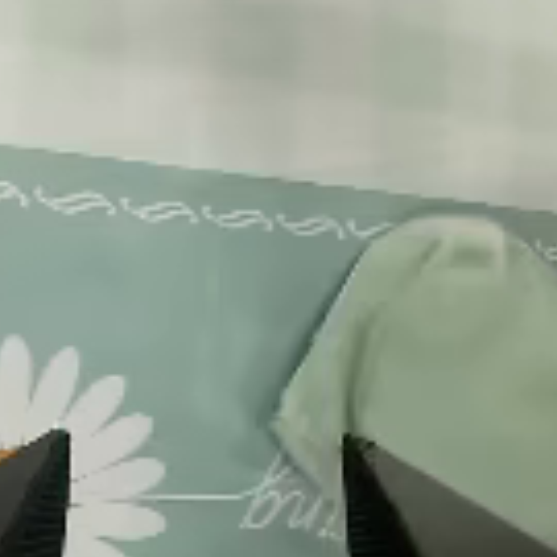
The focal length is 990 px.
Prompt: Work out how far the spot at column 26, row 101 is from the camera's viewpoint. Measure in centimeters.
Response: 37.0 cm

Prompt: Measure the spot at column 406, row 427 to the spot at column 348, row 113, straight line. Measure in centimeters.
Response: 13.9 cm

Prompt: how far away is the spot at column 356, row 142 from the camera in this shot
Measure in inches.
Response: 17.2 in

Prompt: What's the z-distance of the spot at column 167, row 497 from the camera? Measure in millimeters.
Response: 384 mm

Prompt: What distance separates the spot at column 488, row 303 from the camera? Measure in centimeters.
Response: 46.4 cm

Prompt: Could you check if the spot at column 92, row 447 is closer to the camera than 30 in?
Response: yep

